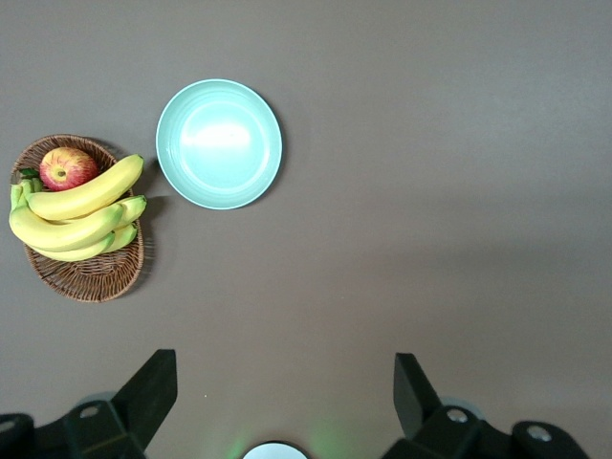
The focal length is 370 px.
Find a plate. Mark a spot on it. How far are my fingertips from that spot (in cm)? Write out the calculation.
Where the fingertips would meet: pixel (285, 373), depth ≈ 16.4 cm
Plate: pixel (217, 139), depth ≈ 59.0 cm
Forward = object depth - fingertip depth = 59.0 - 16.4 = 42.6 cm
Right of the fingertips ≈ -13.6 cm
Down from the fingertips ≈ -21.3 cm
Distance = √(forward² + right² + down²) = √(42.6² + (-13.6)² + (-21.3)²) = 49.5 cm
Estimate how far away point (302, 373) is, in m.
0.681
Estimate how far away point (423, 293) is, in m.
0.638
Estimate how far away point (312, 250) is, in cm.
62.9
